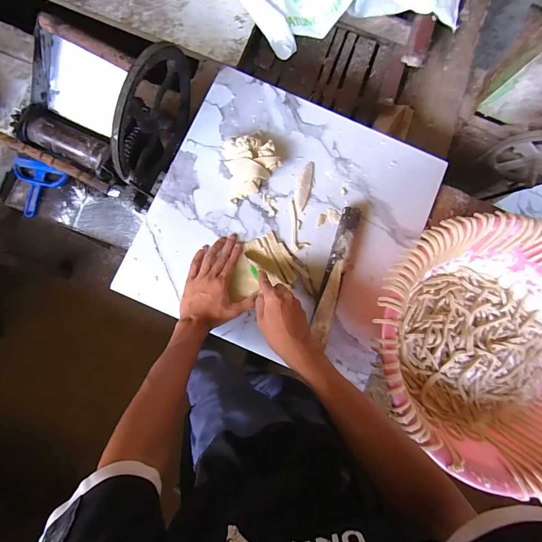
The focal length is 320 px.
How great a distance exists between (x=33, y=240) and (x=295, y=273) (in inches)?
49.70

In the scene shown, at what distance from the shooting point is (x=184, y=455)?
0.554 meters

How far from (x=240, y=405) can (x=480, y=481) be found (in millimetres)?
402

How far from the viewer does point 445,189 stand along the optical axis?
67.9cm

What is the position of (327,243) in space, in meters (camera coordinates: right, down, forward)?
(0.106, -0.052, 0.611)

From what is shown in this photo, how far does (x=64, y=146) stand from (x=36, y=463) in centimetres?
151.2

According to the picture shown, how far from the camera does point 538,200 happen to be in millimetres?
1650

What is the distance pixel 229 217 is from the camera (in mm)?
606

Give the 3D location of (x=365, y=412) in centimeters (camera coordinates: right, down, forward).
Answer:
(11.4, 17.3, 38.8)

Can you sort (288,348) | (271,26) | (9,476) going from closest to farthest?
(288,348), (271,26), (9,476)

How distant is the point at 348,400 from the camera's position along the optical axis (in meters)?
0.397

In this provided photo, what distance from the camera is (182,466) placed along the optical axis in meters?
0.525

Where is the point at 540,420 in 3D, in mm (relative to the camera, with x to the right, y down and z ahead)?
(466, 260, 567)

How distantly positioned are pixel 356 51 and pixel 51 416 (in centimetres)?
195.7

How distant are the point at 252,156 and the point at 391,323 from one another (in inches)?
14.63

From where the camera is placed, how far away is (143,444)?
32.1 centimetres

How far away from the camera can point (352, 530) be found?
31.5 centimetres

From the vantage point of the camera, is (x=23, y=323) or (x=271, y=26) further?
(x=23, y=323)

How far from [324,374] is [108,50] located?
24.20 inches

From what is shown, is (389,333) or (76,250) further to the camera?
(76,250)

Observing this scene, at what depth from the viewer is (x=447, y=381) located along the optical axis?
590mm

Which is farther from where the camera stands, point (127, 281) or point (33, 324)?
point (33, 324)

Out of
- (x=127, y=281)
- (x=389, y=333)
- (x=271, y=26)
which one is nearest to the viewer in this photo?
(x=389, y=333)
